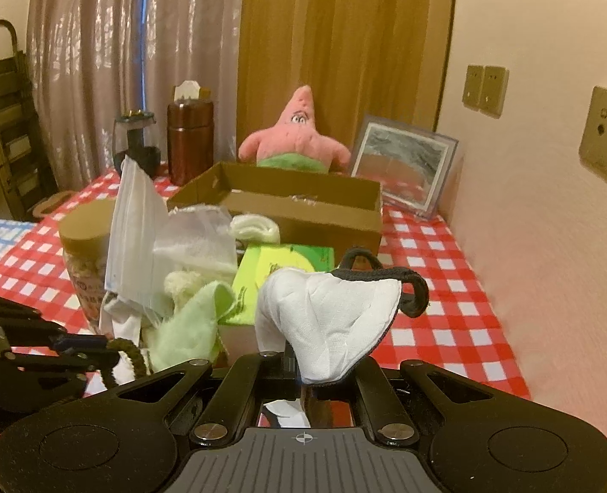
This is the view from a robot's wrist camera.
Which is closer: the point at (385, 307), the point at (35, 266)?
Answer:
The point at (385, 307) is the nearer one.
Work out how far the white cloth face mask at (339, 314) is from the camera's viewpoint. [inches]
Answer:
Approximately 3.4 in.
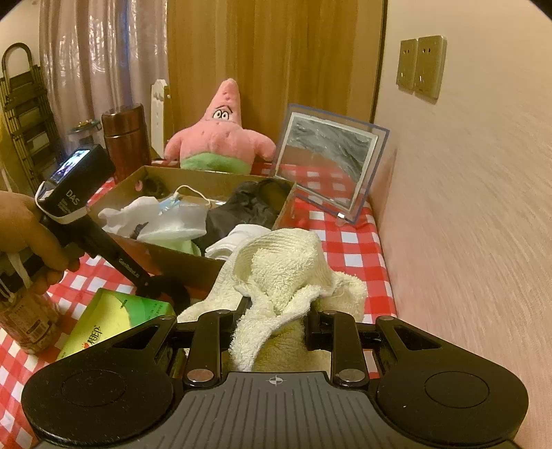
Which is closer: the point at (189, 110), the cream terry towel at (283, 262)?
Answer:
The cream terry towel at (283, 262) is the nearer one.
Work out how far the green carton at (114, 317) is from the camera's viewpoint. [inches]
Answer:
Approximately 7.8 in.
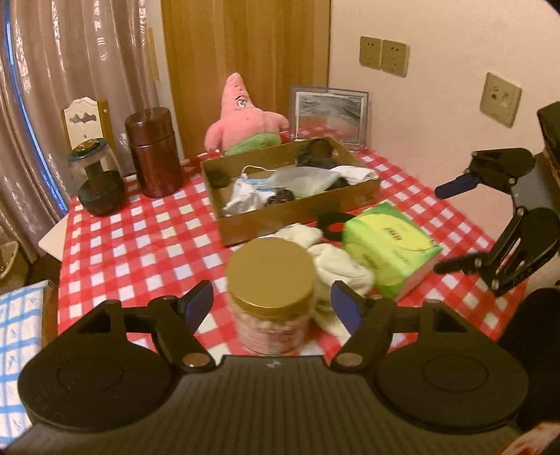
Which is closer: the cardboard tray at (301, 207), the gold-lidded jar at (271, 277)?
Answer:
The gold-lidded jar is the nearer one.
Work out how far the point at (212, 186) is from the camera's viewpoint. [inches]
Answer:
Approximately 23.4 in.
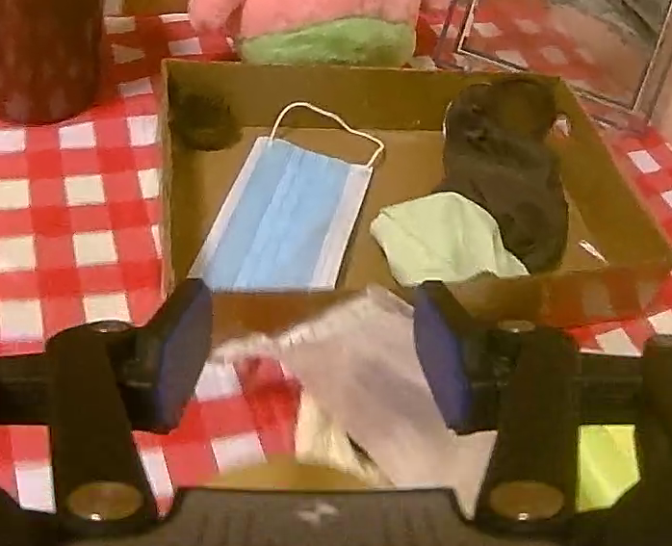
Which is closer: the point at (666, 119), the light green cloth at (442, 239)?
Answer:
The light green cloth at (442, 239) is the nearer one.
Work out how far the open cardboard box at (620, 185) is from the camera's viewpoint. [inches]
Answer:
Approximately 20.5 in.
